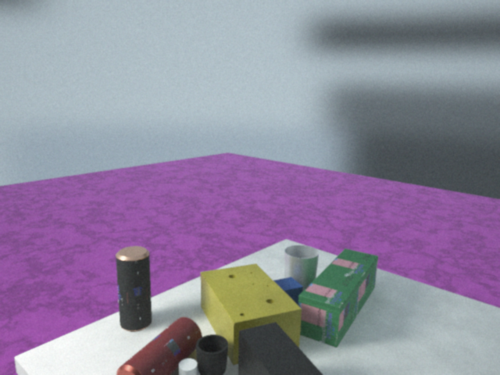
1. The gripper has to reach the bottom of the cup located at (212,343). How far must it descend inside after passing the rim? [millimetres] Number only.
33
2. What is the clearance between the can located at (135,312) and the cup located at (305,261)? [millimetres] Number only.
261
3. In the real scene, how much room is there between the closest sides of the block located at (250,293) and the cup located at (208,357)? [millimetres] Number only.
8
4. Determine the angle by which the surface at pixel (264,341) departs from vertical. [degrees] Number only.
90
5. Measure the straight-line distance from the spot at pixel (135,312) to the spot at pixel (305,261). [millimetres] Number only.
317
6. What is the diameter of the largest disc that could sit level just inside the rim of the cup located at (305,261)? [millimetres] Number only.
66
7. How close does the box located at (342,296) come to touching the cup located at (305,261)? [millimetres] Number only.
23
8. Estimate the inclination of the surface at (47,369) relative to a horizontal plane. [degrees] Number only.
0
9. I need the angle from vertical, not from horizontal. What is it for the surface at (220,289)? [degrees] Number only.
90
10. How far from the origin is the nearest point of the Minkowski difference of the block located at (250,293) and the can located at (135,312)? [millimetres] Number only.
92
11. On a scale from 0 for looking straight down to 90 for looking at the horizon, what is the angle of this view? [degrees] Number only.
76
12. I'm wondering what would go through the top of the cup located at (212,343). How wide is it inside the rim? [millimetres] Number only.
39
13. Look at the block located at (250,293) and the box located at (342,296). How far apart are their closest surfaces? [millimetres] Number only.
15
